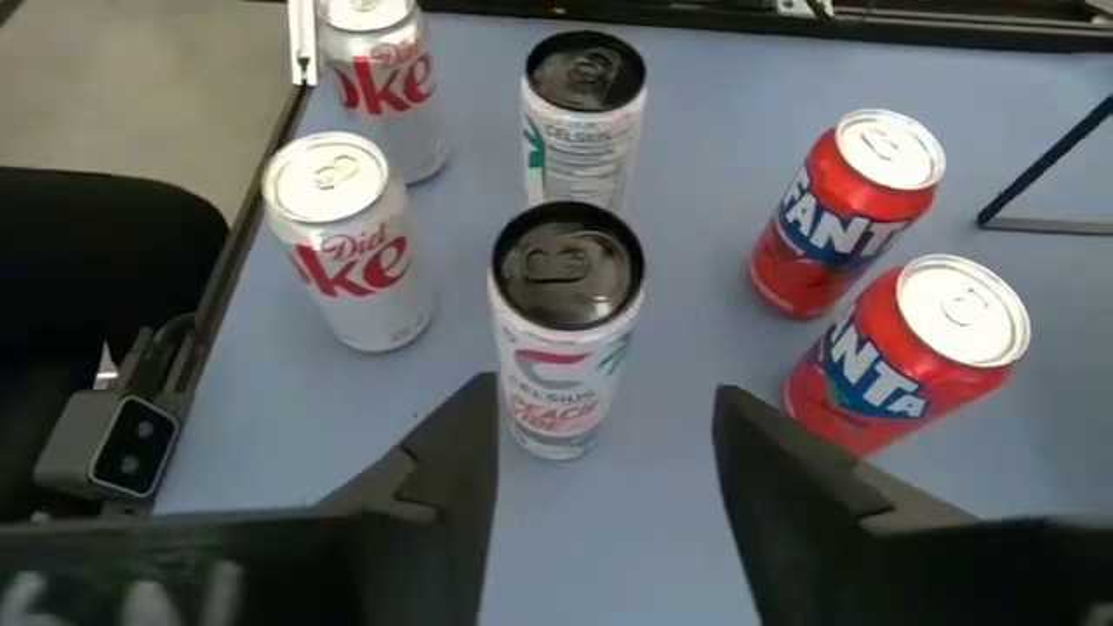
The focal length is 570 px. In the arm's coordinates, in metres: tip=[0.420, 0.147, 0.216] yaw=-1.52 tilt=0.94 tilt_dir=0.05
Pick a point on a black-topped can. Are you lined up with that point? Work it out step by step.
Black-topped can: pixel (566, 327)
Where the gripper would land if it went straight down: (580, 583)
Offset right in the image: about -0.008 m
Offset up in the image: about 0.055 m
Image right, in the arm's axes = (cos(yaw), sin(yaw)) = (cos(-1.52), sin(-1.52)) = (0.051, -0.999)
Image up, in the arm's axes = (-sin(yaw), cos(yaw)) = (0.999, 0.051)
Move = offset right * image right + offset up * image up = -0.008 * (0.051, -0.999) + 0.055 * (0.999, 0.051) = (0.055, 0.011) m
Goal = tip + move = (0.420, 0.147) + (0.055, 0.011) = (0.475, 0.158) m
Length of the move = sqrt(0.055^2 + 0.011^2) = 0.056 m
Lined up (within 0.02 m)? 0.056 >= 0.02, so no
